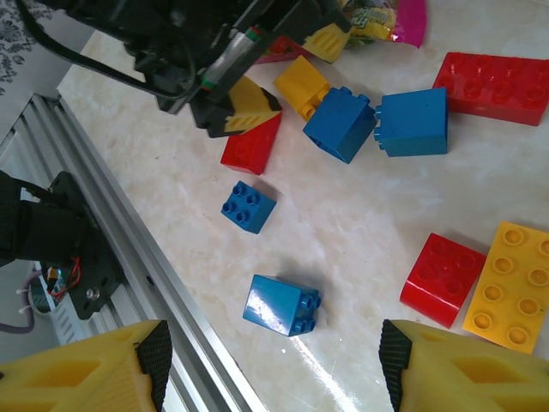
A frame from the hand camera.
Suppose a light puff of air blows the blue lego near (280, 306) slightly toward the camera's right. Do the blue lego near (280, 306) and the red lego near (489, 86) end up further apart or closer together?

closer together

If a vertical line is drawn on the image halfway between the red lego near (489, 86) and the blue lego near (280, 306), is the red lego near (489, 86) to its right or left?

right

